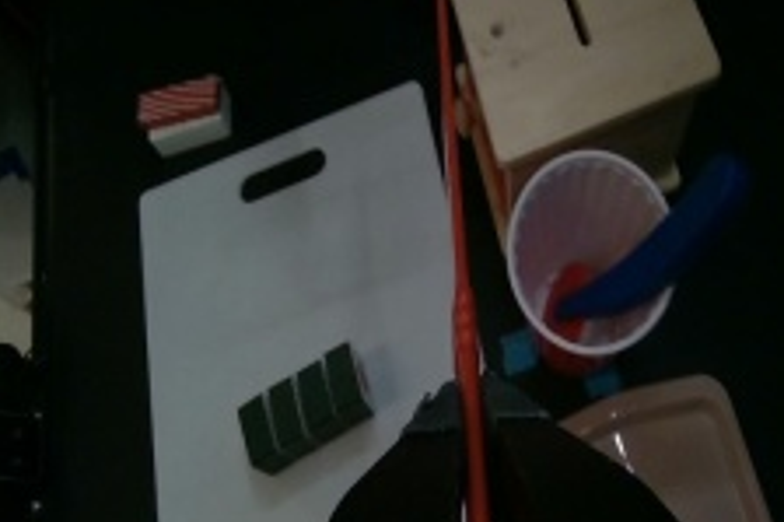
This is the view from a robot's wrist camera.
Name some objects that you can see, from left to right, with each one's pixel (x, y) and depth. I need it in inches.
1. red and white block: [190, 113], 19.6 in
2. clear plastic cup: [582, 211], 14.7 in
3. blue handled utensil: [719, 190], 10.9 in

